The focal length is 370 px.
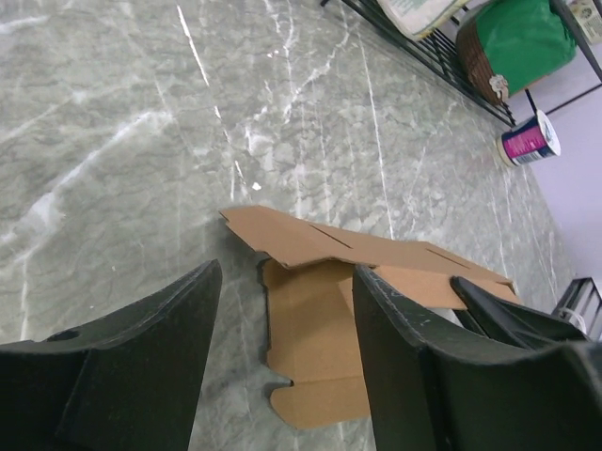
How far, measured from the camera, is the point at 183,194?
0.21 metres

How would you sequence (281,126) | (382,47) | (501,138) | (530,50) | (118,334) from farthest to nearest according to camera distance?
(501,138), (530,50), (382,47), (281,126), (118,334)

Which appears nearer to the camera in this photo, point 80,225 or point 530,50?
point 80,225

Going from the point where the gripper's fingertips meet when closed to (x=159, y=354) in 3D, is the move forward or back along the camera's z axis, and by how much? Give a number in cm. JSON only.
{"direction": "back", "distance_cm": 6.1}

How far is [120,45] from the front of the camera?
0.22 meters

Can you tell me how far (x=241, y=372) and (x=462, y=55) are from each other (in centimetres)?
51.7

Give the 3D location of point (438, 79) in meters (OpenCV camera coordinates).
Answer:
(0.189, -0.202, 0.497)

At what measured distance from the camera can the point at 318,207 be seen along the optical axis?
281 mm

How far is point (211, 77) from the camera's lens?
252 millimetres

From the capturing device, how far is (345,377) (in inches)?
8.68

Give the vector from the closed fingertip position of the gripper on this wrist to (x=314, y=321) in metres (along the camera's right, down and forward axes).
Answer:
(0.015, 0.037, 0.065)

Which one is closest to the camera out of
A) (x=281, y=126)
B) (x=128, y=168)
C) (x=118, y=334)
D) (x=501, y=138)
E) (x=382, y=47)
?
(x=118, y=334)

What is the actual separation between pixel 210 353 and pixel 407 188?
0.835ft

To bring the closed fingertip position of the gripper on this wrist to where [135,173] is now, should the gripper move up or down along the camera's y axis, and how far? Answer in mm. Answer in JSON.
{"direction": "up", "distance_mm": 48}

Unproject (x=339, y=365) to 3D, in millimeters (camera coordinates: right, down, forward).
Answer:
(23, 82, 218)

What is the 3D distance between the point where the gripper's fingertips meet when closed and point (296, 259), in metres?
0.02

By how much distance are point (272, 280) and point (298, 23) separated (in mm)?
244

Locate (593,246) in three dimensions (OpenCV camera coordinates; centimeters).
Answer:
(51.6, 3.3, 64.0)

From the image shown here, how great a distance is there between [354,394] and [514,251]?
0.37 m

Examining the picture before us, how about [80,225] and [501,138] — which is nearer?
[80,225]

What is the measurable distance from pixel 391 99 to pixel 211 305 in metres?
0.34

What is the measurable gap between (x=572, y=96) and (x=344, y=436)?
2.195ft

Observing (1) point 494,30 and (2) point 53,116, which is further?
(1) point 494,30

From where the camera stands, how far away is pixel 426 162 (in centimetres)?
40.6

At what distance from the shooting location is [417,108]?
1.414ft

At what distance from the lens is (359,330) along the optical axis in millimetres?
130

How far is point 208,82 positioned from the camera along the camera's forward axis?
0.818ft
